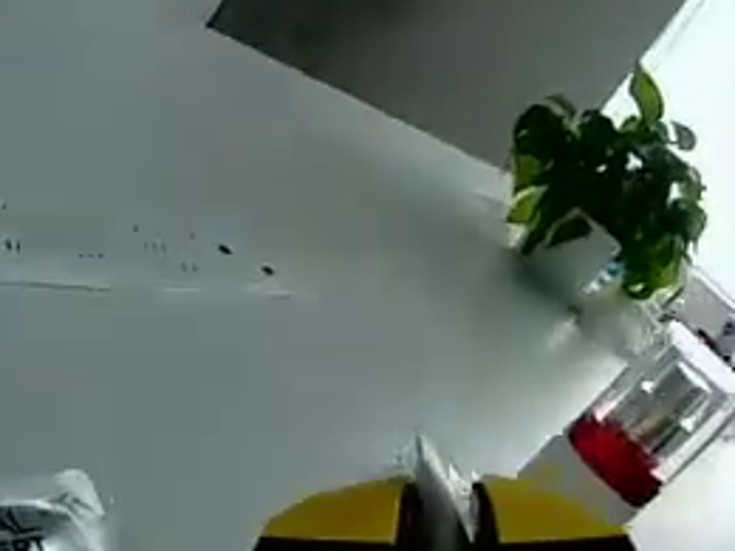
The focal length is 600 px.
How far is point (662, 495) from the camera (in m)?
0.49
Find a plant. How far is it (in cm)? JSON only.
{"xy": [586, 168], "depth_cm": 87.4}
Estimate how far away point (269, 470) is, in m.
0.24
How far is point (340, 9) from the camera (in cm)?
310.7
